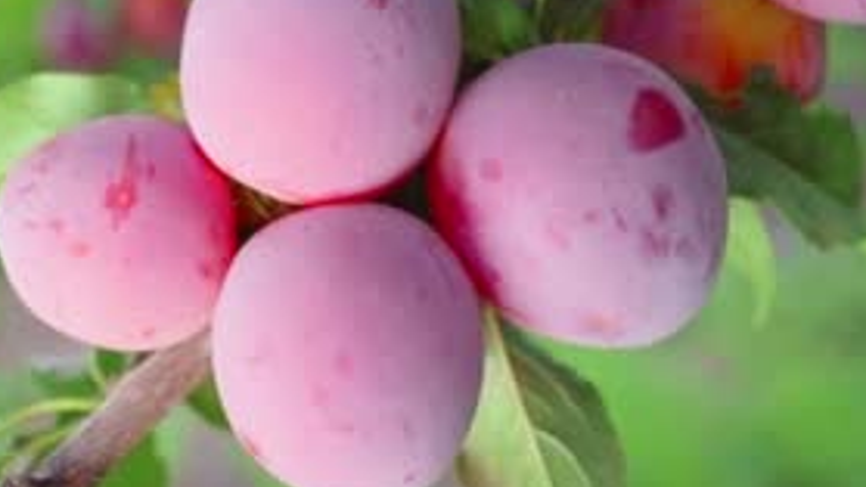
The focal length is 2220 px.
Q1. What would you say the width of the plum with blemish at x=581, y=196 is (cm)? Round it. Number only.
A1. 4

